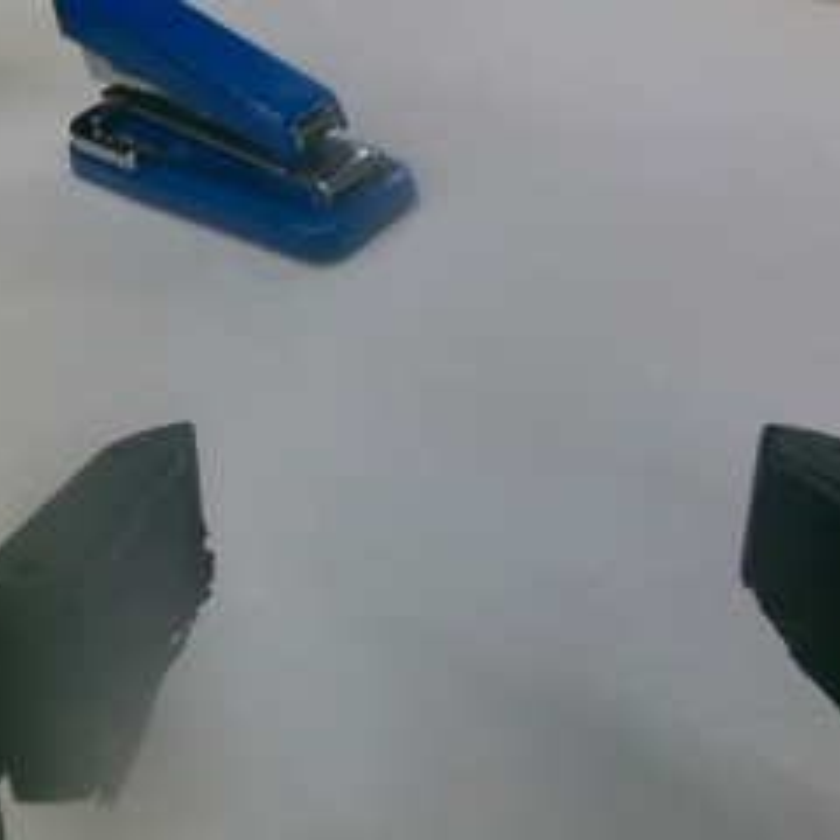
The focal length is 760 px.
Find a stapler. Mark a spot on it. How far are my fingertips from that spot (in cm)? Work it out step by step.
Where the fingertips would meet: pixel (465, 463), depth ≈ 11.2 cm
Stapler: pixel (208, 138), depth ≈ 24.2 cm
Ahead = object depth − fingertip depth = 24.2 − 11.2 = 13.0 cm
Right of the fingertips ≈ -7.1 cm
Down from the fingertips ≈ -9.6 cm
Total distance = √(ahead² + right² + down²) = √(13.0² + (-7.1)² + (-9.6)²) = 17.7 cm
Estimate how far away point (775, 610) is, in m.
0.090
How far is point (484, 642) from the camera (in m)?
0.143
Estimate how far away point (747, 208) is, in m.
0.226
